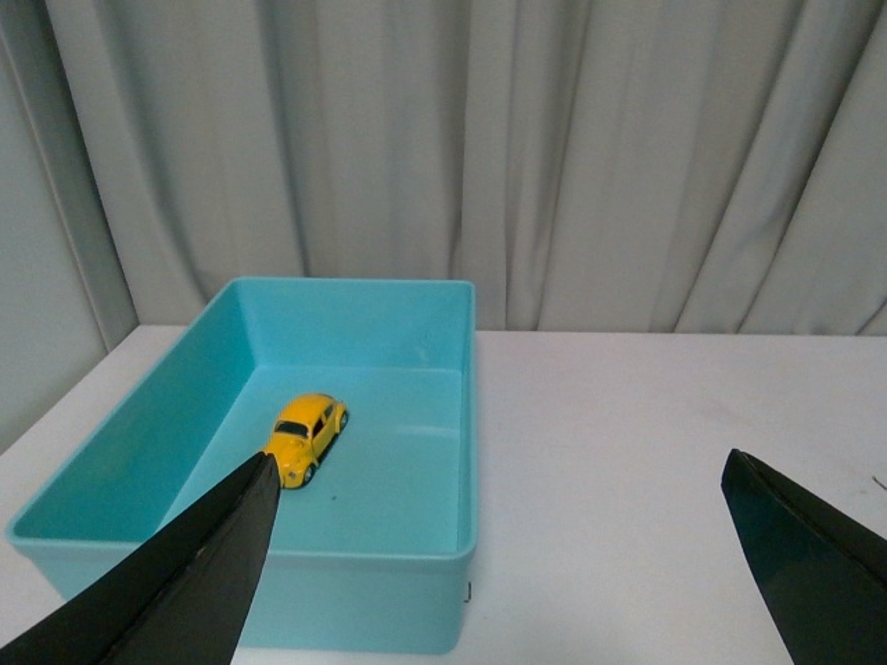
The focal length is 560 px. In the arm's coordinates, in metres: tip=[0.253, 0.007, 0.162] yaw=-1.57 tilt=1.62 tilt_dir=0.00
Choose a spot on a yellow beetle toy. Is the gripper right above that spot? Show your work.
Yellow beetle toy: pixel (308, 435)
Going straight down, the gripper lands: below the picture
Gap right in the picture ≈ -0.108 m
Gap up in the picture ≈ 0.269 m
Picture right, in the arm's axes = (cos(yaw), sin(yaw)) = (cos(-1.57), sin(-1.57)) = (0.001, -1.000)
Picture up, in the arm's axes = (-sin(yaw), cos(yaw)) = (1.000, 0.001)
Move = gap right × picture right + gap up × picture up = -0.108 × (0.001, -1.000) + 0.269 × (1.000, 0.001) = (0.269, 0.108) m
Goal = tip + move = (0.253, 0.007) + (0.269, 0.108) = (0.522, 0.115) m
Length of the move = √(0.269² + 0.108²) = 0.290 m
Lined up (within 0.02 m)? 0.290 ≥ 0.02, so no
